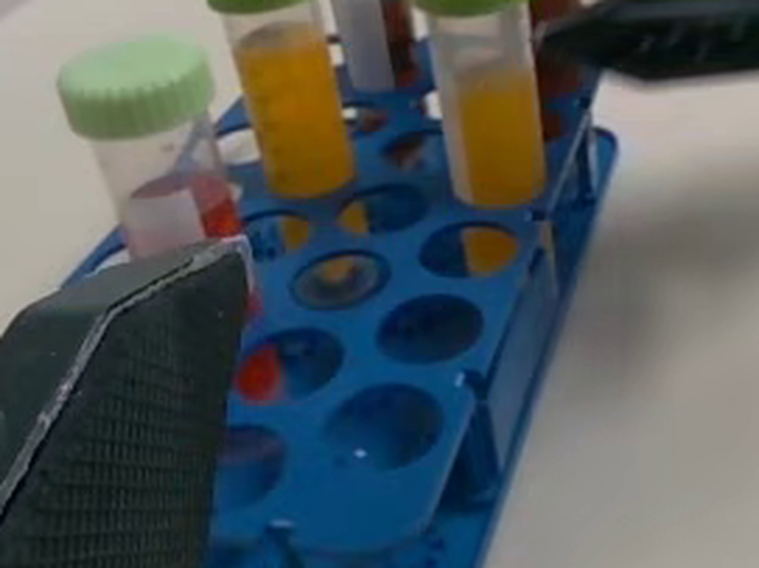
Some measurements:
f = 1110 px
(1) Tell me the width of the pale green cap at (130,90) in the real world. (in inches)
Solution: 1.3 in
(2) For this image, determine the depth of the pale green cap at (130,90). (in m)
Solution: 0.244 m
